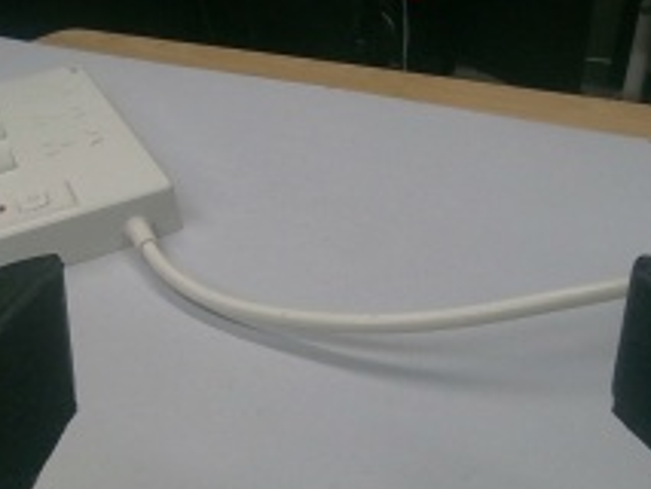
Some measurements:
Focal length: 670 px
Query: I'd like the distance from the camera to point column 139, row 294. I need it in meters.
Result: Looks like 0.267 m.
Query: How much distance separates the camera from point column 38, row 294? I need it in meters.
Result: That's 0.082 m.
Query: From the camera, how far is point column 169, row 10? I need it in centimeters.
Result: About 157.2 cm from the camera.
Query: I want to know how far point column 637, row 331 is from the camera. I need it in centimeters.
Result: 9.6 cm from the camera.
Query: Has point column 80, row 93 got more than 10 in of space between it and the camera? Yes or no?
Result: Yes
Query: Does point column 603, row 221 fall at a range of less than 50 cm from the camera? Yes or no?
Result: Yes
